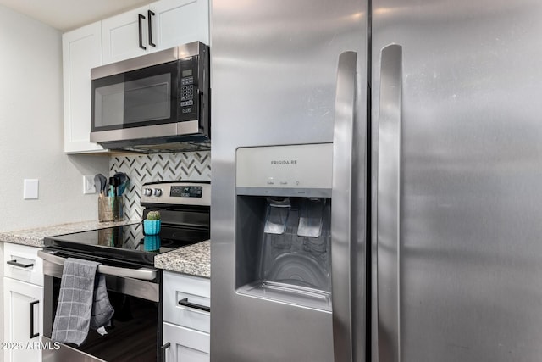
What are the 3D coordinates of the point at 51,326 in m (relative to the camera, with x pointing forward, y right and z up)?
(1.38, -1.04, -0.69)

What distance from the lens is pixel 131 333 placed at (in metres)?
1.15

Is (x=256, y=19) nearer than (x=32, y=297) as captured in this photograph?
Yes

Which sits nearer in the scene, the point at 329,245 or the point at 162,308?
the point at 329,245

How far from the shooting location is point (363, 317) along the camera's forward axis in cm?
64

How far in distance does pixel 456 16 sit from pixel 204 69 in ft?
3.50

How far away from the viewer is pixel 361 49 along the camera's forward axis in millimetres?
654

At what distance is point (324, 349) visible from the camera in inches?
26.6

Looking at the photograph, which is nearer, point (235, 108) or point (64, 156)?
point (235, 108)

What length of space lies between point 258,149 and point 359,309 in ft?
1.47

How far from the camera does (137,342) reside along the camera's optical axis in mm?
1136

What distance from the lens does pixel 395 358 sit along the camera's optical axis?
59cm

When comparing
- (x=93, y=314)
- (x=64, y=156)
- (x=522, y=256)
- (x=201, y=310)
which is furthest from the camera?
(x=64, y=156)

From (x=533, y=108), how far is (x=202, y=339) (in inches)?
42.6

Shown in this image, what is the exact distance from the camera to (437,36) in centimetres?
58

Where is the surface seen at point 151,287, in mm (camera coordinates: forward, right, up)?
(1099, -449, -400)

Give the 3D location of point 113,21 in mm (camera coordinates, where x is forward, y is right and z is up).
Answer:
(1671, -895, 907)

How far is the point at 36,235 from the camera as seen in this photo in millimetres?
1521

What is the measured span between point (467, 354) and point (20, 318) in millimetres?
1967

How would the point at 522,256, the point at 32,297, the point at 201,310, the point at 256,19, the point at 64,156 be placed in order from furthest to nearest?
the point at 64,156
the point at 32,297
the point at 201,310
the point at 256,19
the point at 522,256

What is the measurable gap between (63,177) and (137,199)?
18.5 inches

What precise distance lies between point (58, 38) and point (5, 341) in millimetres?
1810

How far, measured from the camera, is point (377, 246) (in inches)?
24.1
